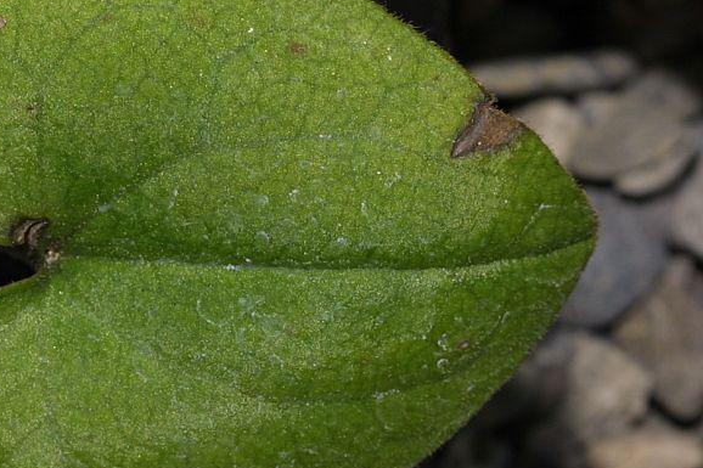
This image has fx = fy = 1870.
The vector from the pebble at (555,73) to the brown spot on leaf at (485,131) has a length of 7.0 centimeters.
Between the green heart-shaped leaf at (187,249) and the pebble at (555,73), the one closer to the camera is the green heart-shaped leaf.
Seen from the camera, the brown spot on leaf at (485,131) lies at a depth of 12.1 centimeters.
